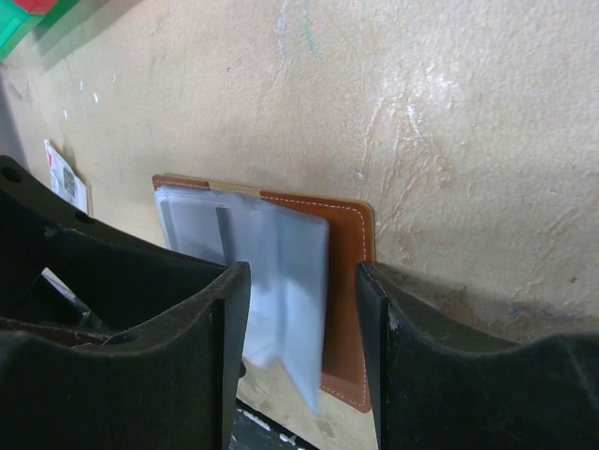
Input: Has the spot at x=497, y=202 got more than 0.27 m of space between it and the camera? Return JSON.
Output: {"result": false}
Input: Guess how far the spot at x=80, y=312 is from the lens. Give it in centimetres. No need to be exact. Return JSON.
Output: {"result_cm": 19}
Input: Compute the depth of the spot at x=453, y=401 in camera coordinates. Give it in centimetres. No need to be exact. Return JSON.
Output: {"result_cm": 6}
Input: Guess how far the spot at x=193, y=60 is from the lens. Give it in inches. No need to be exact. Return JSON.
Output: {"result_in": 7}
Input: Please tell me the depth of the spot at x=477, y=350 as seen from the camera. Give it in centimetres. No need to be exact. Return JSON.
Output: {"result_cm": 6}
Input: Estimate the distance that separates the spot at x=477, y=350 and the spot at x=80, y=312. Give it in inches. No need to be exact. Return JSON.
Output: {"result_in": 8}
